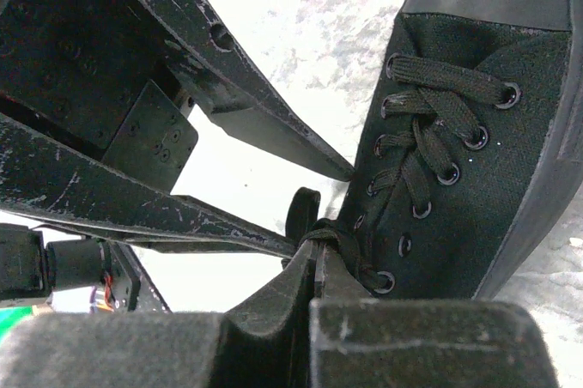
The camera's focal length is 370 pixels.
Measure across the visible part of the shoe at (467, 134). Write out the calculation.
True size: about 8.5 cm
Endpoints: (373, 96), (580, 181)
Apparent size = sqrt((580 - 373)^2 + (181 - 96)^2) = 224 px
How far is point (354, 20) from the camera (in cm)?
21.8
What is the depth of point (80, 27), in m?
0.106
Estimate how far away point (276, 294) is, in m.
0.092
